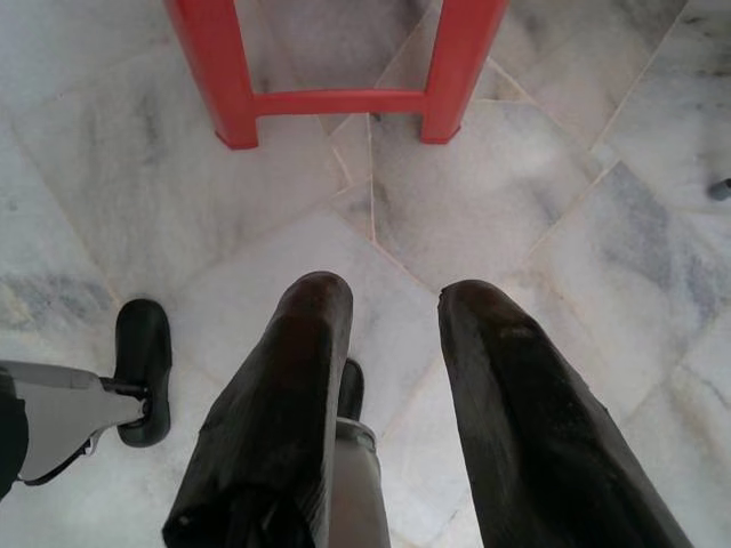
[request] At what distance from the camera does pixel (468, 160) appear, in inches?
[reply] 26.3 inches
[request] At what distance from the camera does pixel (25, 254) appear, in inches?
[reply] 25.1 inches
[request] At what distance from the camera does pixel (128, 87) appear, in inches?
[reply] 25.5 inches
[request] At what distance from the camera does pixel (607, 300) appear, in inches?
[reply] 26.4 inches
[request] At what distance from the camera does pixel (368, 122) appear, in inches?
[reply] 26.0 inches
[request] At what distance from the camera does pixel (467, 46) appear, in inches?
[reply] 16.9 inches
